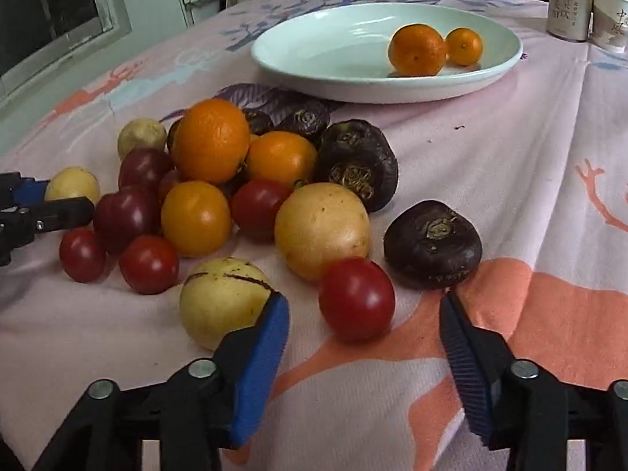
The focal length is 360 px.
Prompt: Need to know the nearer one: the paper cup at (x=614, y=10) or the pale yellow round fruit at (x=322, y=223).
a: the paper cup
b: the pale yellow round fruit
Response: b

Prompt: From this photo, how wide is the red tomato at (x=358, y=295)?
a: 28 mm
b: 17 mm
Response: a

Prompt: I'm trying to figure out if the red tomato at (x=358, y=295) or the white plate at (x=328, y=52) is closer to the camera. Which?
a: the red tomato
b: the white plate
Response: a

